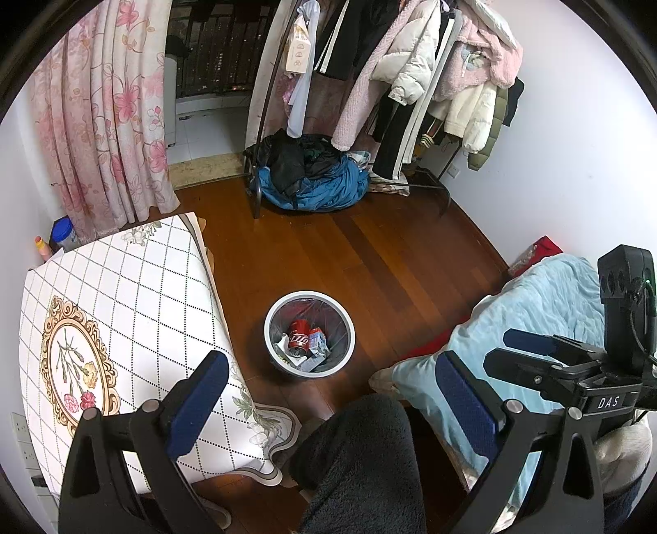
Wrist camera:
<question>Please tell me the depth of the red soda can near (299, 332) as seen from the camera. A rough figure will do. Use a full sentence.</question>
<answer>From where the picture was taken, the red soda can near (299, 332) is about 73 centimetres away.</answer>
<question>How far is the white grid-pattern cloth near (123, 312) from where the picture was taken? A rough figure will do. Use a full sentence.</question>
<answer>The depth of the white grid-pattern cloth near (123, 312) is 36 centimetres.</answer>
<question>Estimate the distance from the camera to the white waste bin near (348, 349). A rough figure will do. Use a full sentence.</question>
<answer>By my estimate, the white waste bin near (348, 349) is 64 centimetres from the camera.</answer>
<question>The light blue cover near (534, 304) or the clothes rack near (369, 82), which one's closer? Use a full sentence.</question>
<answer>Between the clothes rack near (369, 82) and the light blue cover near (534, 304), the one closer to the camera is the light blue cover.</answer>
<question>How far is pixel (173, 219) from where the picture was taken? A rough figure will do. Use a full sentence.</question>
<answer>The camera's distance to pixel (173, 219) comes out to 51 centimetres.</answer>
<question>So how far away from us is pixel (330, 127) in this picture? A rough figure will do. Use a full sentence.</question>
<answer>From the viewpoint of this photo, pixel (330, 127) is 123 centimetres away.</answer>
<question>Work out how far pixel (240, 137) is from the camera's viewpoint. A rough figure will do. Use a full sentence.</question>
<answer>From where the picture was taken, pixel (240, 137) is about 157 centimetres away.</answer>
<question>Estimate the camera's range to pixel (254, 321). A rough figure will do. Use a full sentence.</question>
<answer>In this image, the depth of pixel (254, 321) is roughly 88 centimetres.</answer>
